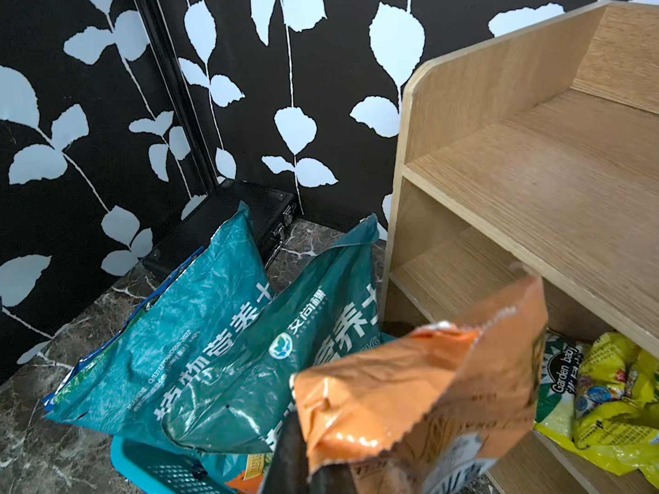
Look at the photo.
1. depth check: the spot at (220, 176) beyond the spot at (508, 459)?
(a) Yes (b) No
a
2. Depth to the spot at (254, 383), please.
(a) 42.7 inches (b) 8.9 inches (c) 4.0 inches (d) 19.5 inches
b
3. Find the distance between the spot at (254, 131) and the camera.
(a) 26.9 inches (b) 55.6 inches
a
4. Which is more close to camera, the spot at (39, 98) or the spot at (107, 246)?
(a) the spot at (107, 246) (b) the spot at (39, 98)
b
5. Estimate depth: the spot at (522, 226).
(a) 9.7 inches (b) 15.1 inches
a
